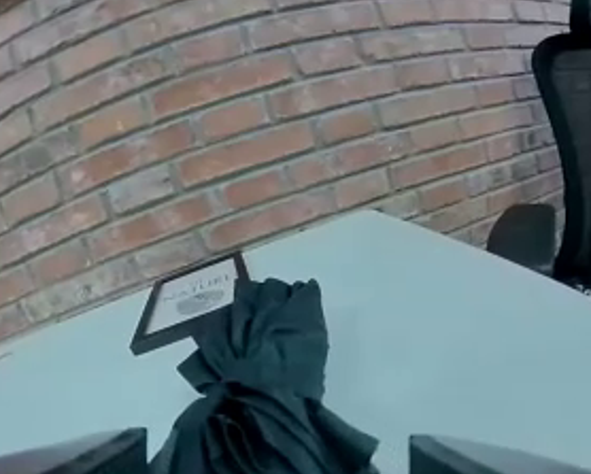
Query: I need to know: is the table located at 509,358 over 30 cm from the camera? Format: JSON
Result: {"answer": false}
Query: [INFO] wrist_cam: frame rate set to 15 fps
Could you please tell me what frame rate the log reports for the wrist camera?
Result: The log reports a frame rate of 15 fps.
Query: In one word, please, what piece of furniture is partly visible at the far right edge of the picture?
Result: Chair
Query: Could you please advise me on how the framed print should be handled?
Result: Please grip it gently by its edges, and avoid pressing on its front.
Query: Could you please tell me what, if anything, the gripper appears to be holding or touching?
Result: The gripper's jaws do not appear to be holding anything, though a bunched dark green cloth is just ahead of them.
